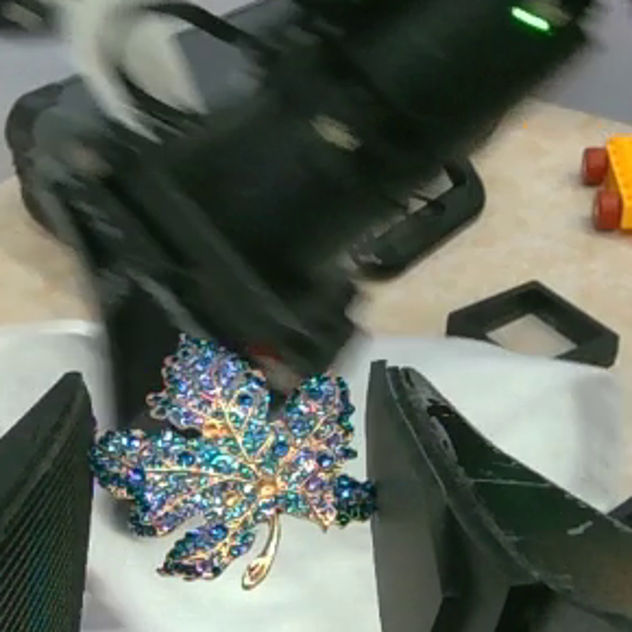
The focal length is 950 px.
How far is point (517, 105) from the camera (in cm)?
23.9
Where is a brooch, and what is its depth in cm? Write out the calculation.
Pixel: (234, 469)
Endpoints: (175, 355), (280, 529)
Apparent span = √((280 − 175)² + (529 − 355)²) = 203 px
Real span ≈ 3.1 cm
Depth = focal length × real span / apparent span = 950 × 3.1 / 203 = 14.5 cm
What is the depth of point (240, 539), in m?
0.132
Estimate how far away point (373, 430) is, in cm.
14.8
